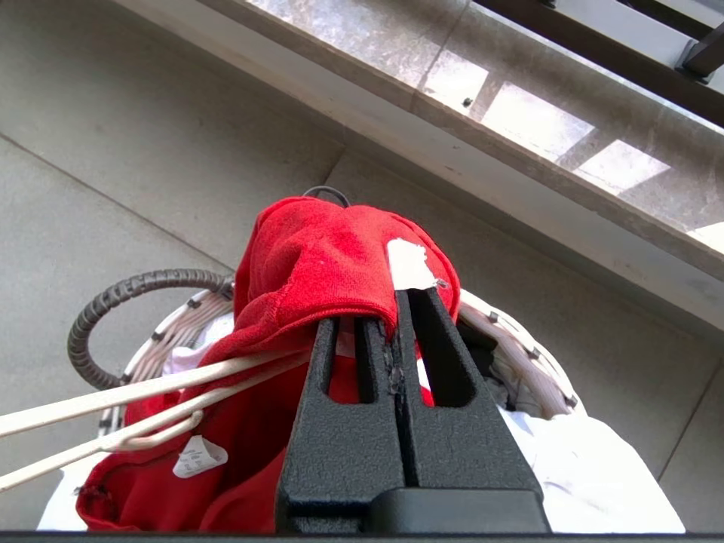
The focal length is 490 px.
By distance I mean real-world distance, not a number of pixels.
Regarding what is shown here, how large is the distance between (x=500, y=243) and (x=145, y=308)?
523 millimetres

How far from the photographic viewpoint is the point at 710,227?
1.399 feet

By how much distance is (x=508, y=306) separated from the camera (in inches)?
27.72

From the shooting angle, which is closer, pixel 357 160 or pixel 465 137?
pixel 465 137

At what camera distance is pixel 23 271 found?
2.307ft

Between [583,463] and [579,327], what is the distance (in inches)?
16.01

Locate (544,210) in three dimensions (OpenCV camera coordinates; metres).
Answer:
(0.204, -0.070, 0.562)

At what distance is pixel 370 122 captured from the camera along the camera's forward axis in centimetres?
60.6

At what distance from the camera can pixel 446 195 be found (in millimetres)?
692

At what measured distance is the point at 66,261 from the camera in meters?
0.704

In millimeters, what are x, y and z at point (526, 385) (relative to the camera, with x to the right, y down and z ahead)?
(125, 87, 378)

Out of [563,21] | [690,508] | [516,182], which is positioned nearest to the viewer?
[563,21]

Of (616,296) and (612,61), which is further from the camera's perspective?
(616,296)

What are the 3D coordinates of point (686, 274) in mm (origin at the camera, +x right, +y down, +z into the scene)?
(340, 3, 528)

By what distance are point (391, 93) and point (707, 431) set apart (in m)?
0.627

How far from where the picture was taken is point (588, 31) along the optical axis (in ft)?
1.257

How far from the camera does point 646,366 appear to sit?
2.265 feet

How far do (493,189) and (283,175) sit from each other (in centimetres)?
30.5

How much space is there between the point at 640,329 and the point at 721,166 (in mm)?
321

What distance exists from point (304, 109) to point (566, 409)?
1.642ft

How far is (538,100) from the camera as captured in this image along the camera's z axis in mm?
436

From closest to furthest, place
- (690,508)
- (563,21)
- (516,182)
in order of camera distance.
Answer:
1. (563,21)
2. (516,182)
3. (690,508)

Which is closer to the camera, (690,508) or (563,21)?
(563,21)
